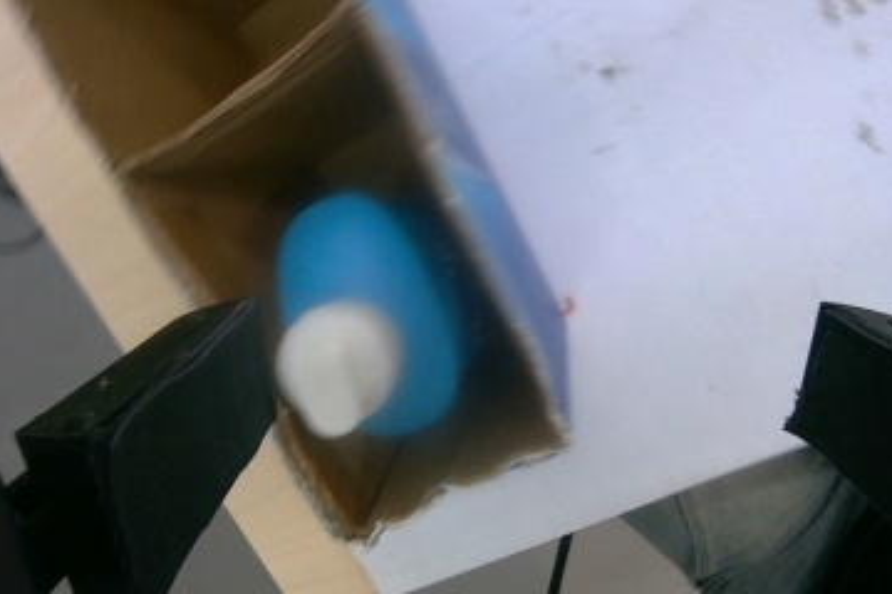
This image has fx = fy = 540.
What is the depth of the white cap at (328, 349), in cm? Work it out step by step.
Actual span ~ 3.3 cm
Opposite edges: (301, 317), (378, 407)
Span in the image = sqrt((378 - 301)**2 + (407 - 317)**2) = 118 px
Depth = focal length * actual span / span in the image = 540 * 3.3 / 118 = 15.1 cm
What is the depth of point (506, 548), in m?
0.38
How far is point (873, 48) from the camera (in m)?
0.28
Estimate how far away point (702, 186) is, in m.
0.31
